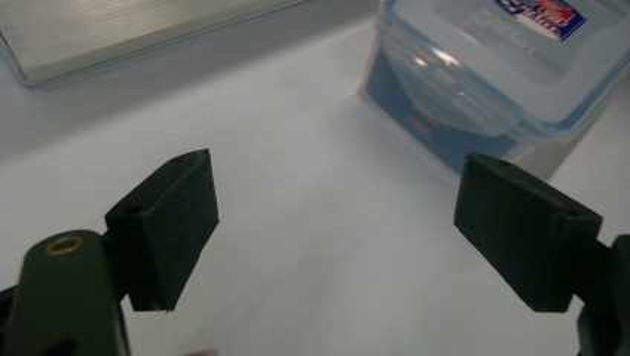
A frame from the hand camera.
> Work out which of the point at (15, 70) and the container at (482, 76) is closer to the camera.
The container at (482, 76).
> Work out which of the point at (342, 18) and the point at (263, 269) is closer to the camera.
The point at (263, 269).
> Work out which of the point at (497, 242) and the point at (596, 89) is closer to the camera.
The point at (497, 242).
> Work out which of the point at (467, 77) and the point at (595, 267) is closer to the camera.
The point at (595, 267).
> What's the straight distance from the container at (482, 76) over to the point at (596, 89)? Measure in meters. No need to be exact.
0.07 m.
